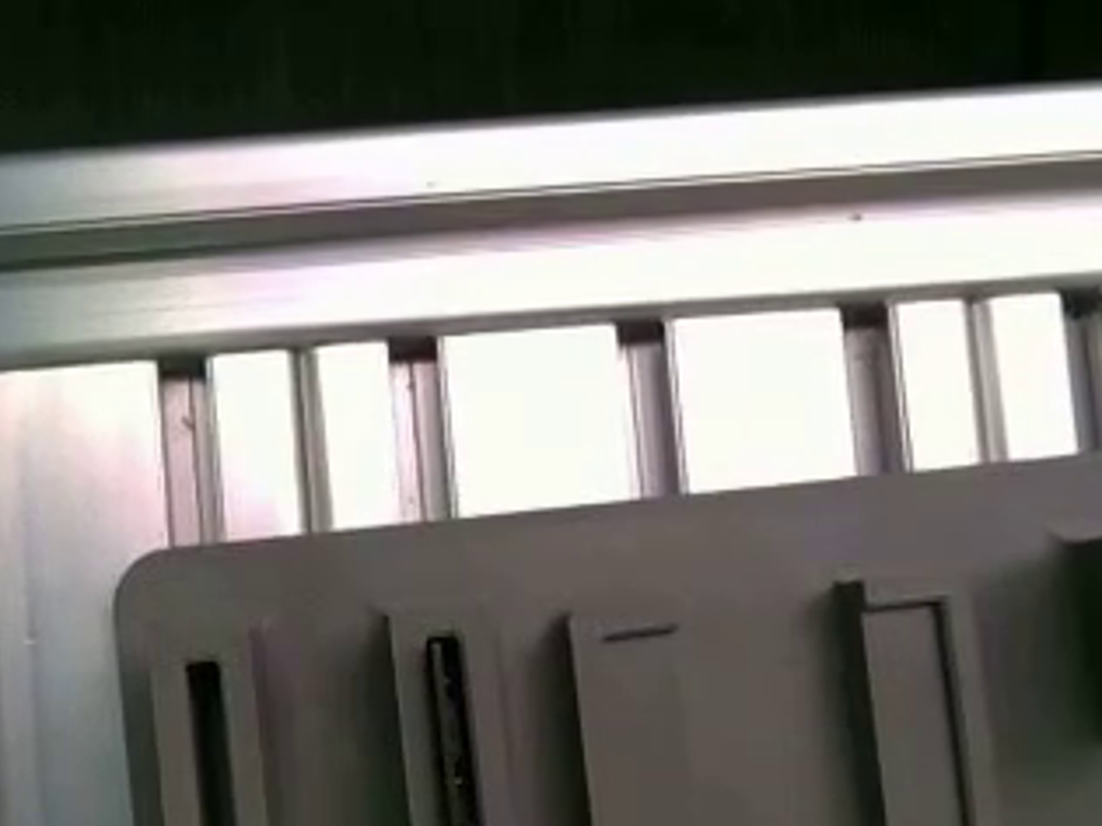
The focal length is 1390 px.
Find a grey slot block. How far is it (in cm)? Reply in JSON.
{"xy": [914, 649], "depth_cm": 22.2}
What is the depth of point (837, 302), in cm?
24.1
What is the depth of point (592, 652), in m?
0.22
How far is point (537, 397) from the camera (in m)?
0.24
